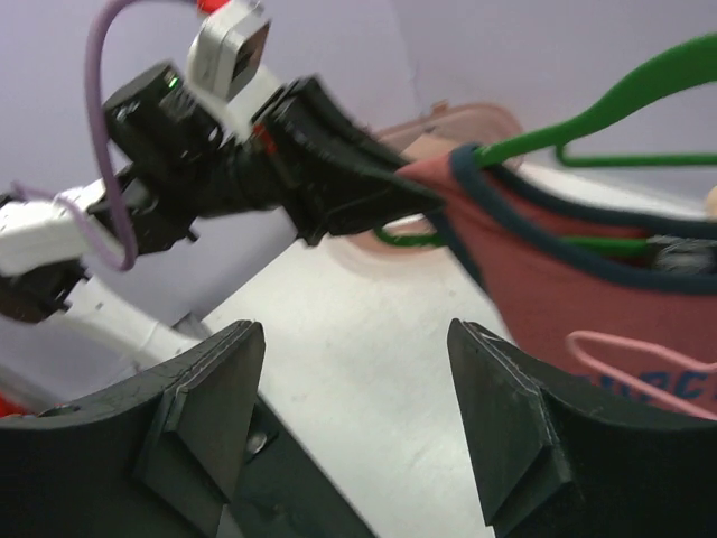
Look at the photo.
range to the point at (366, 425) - 25.6 inches
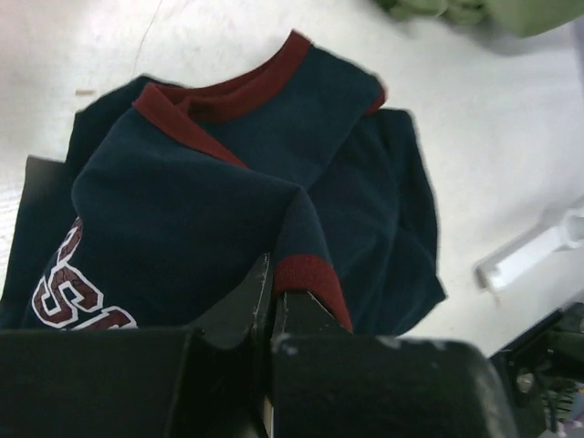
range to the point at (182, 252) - 6.5 inches
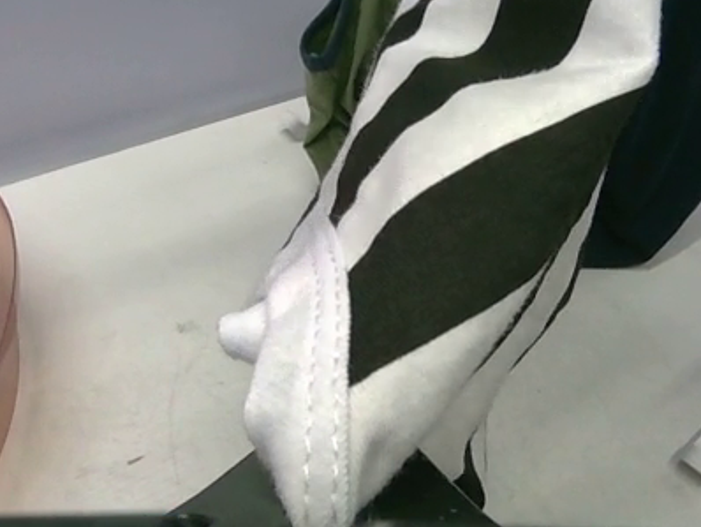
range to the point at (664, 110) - 23.4 inches
